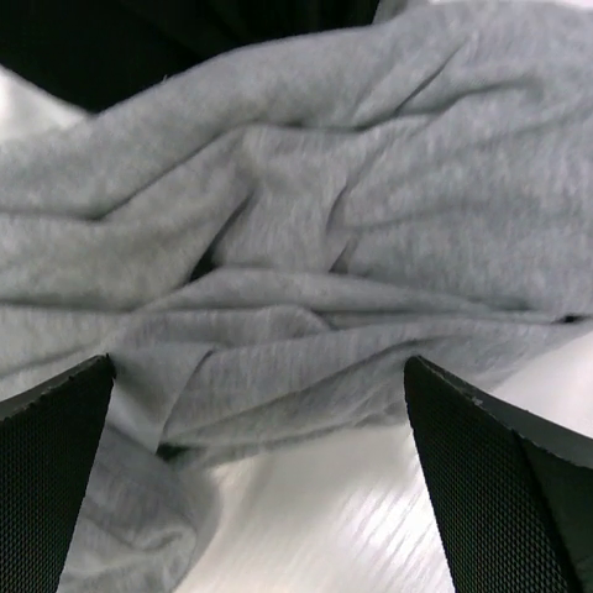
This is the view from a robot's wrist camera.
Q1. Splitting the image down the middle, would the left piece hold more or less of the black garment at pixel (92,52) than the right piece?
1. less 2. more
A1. 2. more

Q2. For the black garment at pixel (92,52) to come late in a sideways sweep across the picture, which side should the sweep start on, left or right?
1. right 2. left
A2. 1. right

